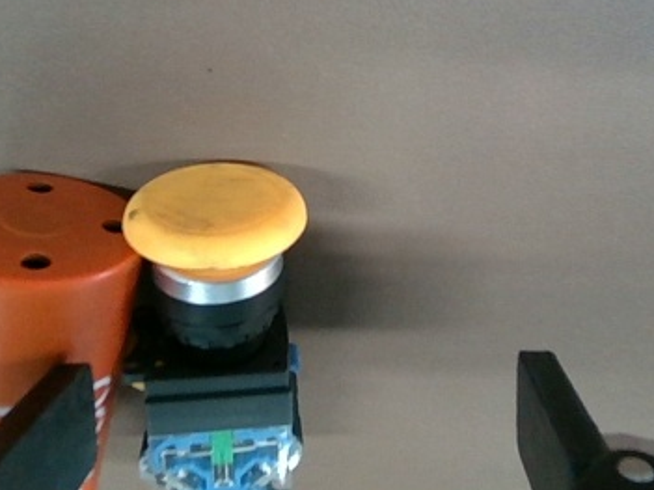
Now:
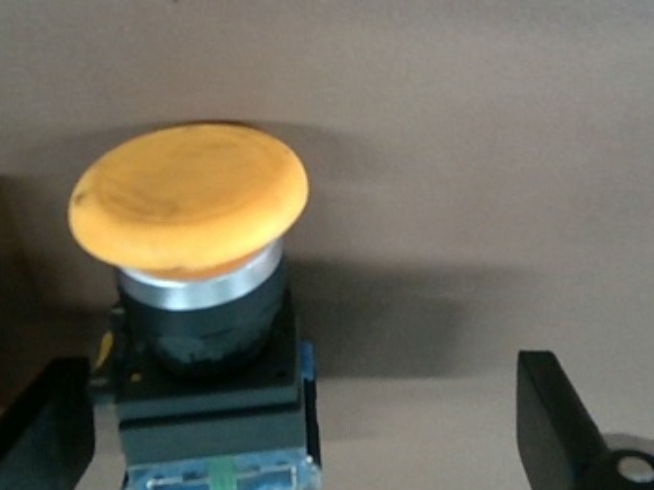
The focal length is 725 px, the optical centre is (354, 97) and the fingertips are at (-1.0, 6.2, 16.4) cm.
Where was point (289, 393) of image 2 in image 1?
[282, 378]
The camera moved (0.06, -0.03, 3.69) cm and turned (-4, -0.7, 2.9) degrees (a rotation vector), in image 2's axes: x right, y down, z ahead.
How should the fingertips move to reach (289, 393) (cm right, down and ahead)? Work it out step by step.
In image 1: (282, 378)
Lens distortion: small
With the camera's turn undone = (282, 378) rotated by (4, 0.7, -2.9) degrees = (305, 324)
Disparity in y = 324 - 393 = -69 px
Pixels from centre = 324 - 97 = 227 px
Depth = (focal length * move down - pixels from centre * move ahead) / disparity = (725 * (-0.03) - 227 * 3.69) / (-69) = (-21.75 - 837.63) / (-69) = -859.38 / (-69) = 12.5 cm
Right of the camera = (x - centre x) * depth / focal length = (289 - 354) * 12.5 / 725 = -1.1 cm
Down from the camera = (y - centre y) * depth / focal length = (393 - 97) * 12.5 / 725 = 5.1 cm
From the fingertips = (right, down, depth) - fingertips = (-1.1, 5.1, 12.5) - (-1.0, 6.2, 16.4) = (-0.1, -1.1, -3.9) cm
Between the fingers? maybe
